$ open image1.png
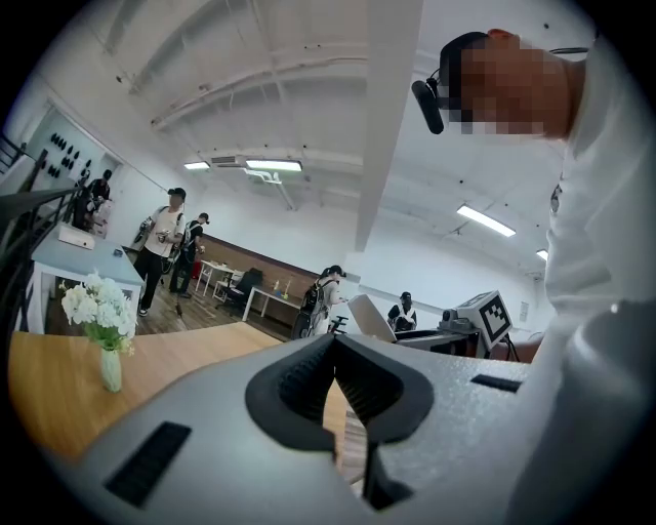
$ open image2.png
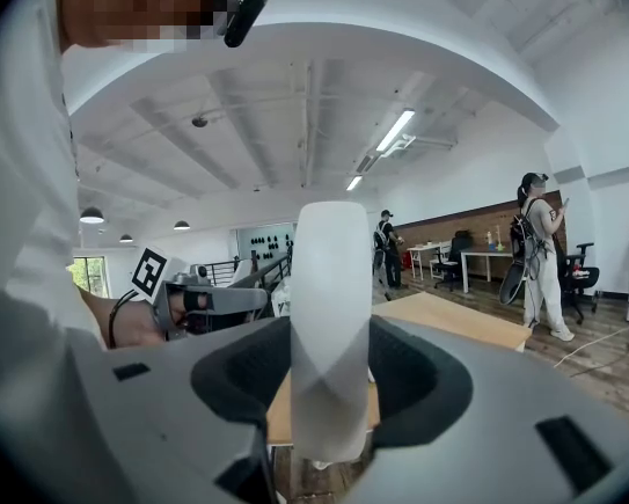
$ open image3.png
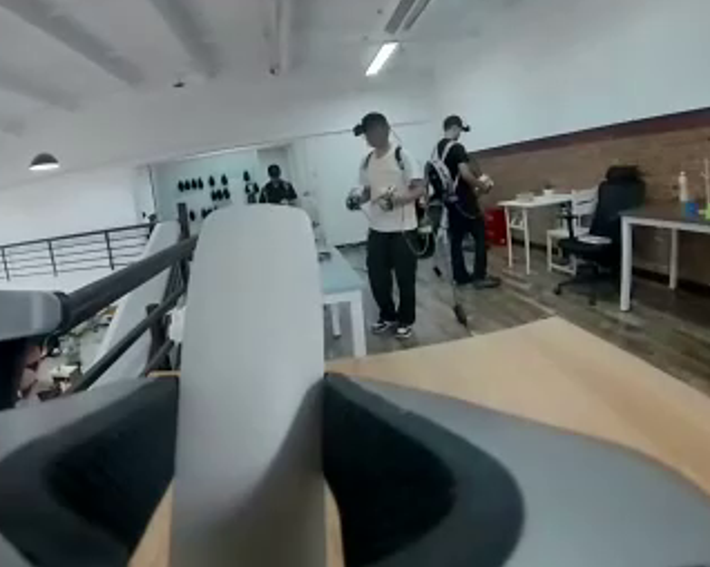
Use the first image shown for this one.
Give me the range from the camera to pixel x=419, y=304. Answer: 3.12 m
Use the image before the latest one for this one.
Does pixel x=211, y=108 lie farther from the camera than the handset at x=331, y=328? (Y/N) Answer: Y
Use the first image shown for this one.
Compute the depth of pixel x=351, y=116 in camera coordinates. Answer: 1.70 m
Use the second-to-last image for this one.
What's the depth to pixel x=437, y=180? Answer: 3.26 m
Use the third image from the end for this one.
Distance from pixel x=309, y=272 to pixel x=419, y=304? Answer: 2.61 m
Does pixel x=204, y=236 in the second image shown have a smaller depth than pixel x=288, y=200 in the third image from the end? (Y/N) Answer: N
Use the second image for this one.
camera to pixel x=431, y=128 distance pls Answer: 2.54 m
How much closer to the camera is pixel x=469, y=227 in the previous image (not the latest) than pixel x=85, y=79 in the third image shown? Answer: 0.99 m
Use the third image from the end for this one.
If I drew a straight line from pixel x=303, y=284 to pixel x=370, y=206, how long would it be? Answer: 2.44 m
